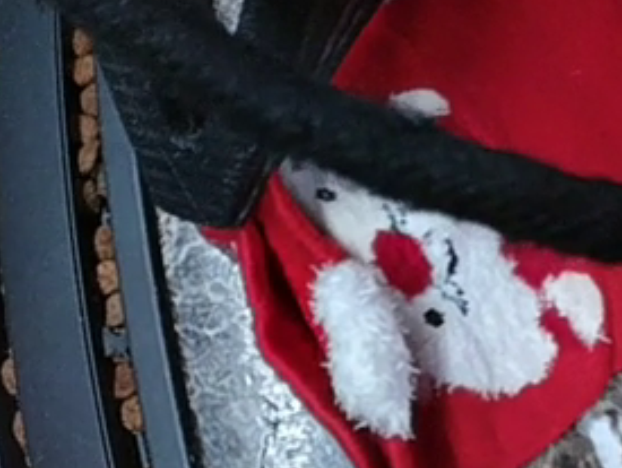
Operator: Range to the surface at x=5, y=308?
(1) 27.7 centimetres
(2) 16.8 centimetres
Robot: 2
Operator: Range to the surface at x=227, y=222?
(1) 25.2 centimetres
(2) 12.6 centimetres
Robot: 2
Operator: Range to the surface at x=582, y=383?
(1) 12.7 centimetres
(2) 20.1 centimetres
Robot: 1
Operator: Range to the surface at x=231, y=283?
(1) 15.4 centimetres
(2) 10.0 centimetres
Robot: 1
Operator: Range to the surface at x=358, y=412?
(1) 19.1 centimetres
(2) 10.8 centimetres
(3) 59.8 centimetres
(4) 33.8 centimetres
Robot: 2
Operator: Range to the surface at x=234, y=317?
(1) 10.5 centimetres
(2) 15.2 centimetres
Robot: 2
